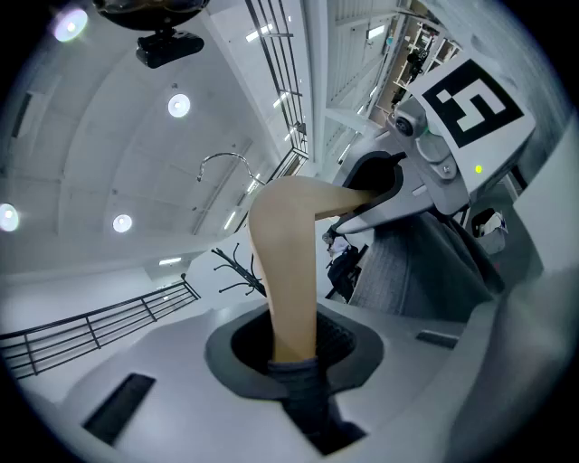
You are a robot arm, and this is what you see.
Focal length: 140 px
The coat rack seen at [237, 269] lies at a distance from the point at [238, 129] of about 5.8 m.
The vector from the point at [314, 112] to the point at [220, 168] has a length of 4.5 m.
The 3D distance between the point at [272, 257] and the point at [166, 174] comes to 5.5 m.
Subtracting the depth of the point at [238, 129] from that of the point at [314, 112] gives -2.0 m.
